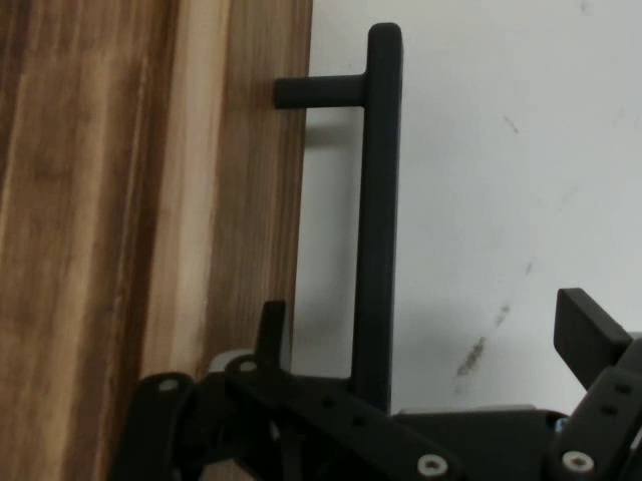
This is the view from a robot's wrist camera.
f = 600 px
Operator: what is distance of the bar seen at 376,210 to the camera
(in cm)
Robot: 24.0 cm or so.
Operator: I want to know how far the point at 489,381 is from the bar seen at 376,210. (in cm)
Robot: It comes to 10.1 cm.
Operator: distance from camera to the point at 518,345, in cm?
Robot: It's roughly 27.8 cm from the lens.
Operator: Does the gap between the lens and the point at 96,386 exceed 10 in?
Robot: nope
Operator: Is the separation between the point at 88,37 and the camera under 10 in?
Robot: yep
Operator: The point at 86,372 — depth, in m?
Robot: Approximately 0.183 m.
